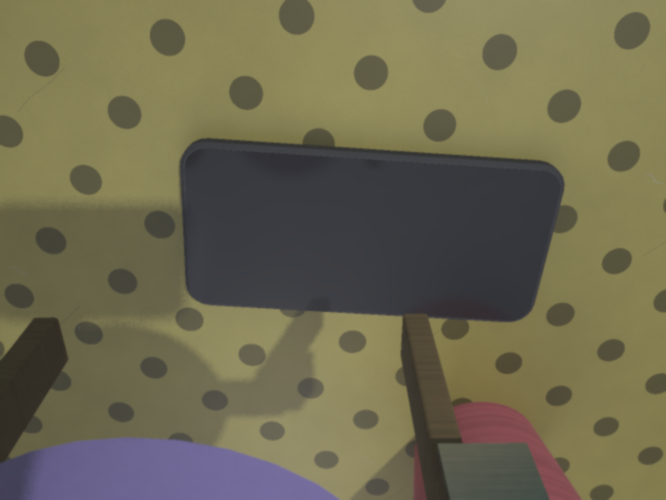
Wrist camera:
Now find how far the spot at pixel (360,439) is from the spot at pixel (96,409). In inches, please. About 4.9 in, straight-line.
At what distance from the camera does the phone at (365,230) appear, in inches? I'd say 9.0 in.
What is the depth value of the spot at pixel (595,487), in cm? It's 30.2 cm away.
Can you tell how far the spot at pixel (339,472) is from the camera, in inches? Roughly 11.7 in.
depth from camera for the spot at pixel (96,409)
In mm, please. That's 278 mm.
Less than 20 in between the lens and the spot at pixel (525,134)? yep
